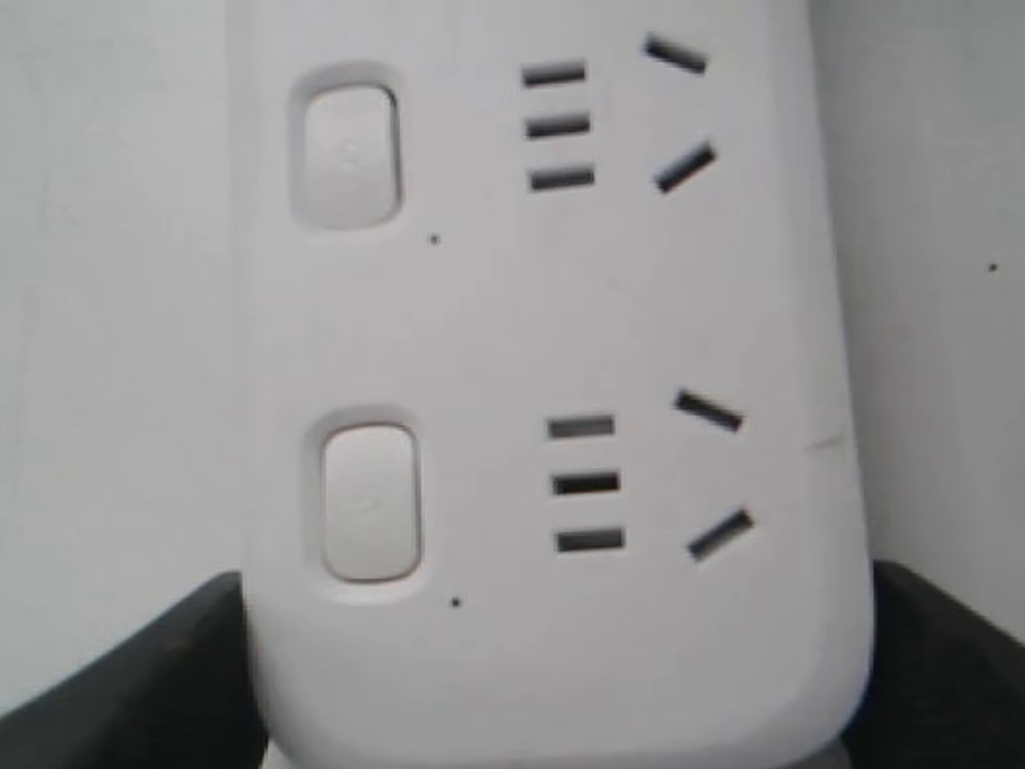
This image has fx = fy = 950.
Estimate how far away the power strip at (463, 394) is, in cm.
10.5
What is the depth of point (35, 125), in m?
0.152
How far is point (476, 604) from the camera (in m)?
0.101
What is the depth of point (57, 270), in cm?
14.8
